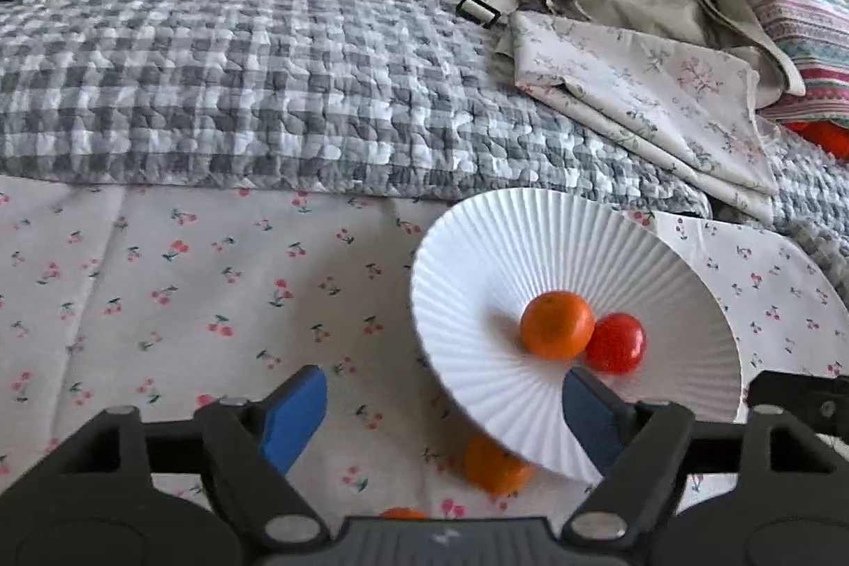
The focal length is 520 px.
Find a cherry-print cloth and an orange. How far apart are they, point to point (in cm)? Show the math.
Cherry-print cloth: at (42, 306), depth ~ 23.5 cm
Orange: at (558, 321), depth ~ 28.3 cm
Difference in the image plane ~ 29.8 cm
Depth difference = 28.3 - 23.5 = 4.8 cm
Straight-line distance = sqrt(difference in the image plane**2 + depth difference**2) = sqrt(29.8**2 + 4.8**2) = 30.2 cm
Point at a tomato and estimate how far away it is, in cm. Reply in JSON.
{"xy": [616, 346], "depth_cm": 29.2}
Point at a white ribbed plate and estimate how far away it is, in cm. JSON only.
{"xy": [500, 248], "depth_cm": 32.9}
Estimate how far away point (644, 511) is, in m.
0.062
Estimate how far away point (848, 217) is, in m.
0.535
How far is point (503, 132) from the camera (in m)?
0.395
